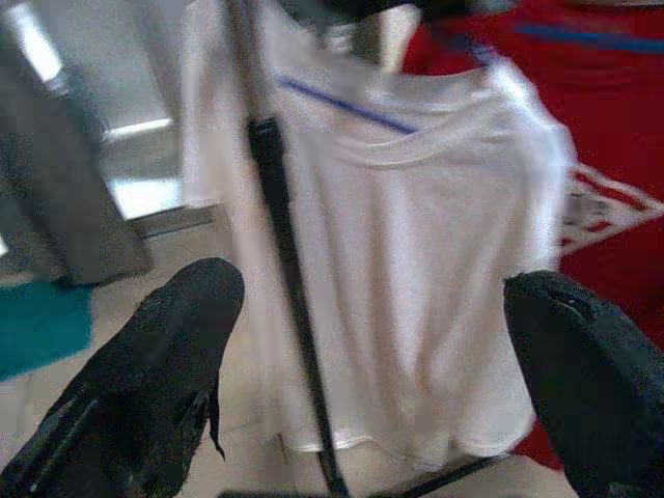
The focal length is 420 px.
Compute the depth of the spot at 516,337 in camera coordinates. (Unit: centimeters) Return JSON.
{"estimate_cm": 9.6}
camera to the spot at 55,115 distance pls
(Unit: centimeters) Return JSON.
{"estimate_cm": 88.1}
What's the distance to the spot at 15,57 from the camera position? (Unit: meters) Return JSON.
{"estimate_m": 0.822}
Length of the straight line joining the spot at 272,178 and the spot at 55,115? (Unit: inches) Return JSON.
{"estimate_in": 31.1}
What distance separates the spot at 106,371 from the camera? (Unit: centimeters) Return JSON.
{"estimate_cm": 6.4}
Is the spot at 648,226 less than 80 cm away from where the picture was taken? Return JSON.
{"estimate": true}
